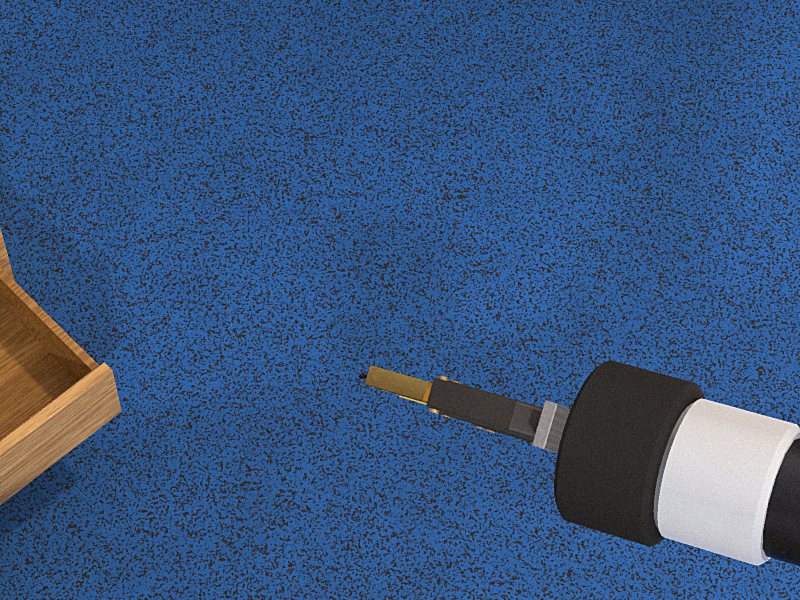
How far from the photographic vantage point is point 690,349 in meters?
2.039

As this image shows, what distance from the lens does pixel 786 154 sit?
2174 millimetres

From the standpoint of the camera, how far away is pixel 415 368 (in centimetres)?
202.1

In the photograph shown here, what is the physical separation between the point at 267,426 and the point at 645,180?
1.658ft

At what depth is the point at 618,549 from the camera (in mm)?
1917

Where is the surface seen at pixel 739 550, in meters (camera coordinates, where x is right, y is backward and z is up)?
(0.146, -0.847, -0.108)

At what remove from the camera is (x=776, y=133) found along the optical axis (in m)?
2.189

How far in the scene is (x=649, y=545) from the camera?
876 millimetres

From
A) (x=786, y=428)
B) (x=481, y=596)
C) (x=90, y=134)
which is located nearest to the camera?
(x=786, y=428)

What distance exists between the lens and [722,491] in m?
0.838

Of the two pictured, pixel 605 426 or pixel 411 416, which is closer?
pixel 605 426

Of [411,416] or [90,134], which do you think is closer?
[411,416]

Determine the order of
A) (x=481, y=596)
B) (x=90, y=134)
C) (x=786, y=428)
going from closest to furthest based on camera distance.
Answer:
(x=786, y=428) < (x=481, y=596) < (x=90, y=134)

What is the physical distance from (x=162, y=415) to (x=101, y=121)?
38.1 cm

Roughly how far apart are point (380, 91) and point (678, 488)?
1407 millimetres

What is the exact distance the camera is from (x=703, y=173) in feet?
7.080

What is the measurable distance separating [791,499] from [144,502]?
118.5 cm

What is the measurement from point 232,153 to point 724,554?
1.371 meters

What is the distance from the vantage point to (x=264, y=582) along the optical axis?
6.210ft

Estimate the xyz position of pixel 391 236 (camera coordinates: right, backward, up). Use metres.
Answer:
(-0.009, -2.108, 0.068)

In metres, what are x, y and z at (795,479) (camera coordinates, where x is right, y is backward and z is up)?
(0.167, -0.834, -0.076)

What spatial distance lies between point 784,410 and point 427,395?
117.0 cm
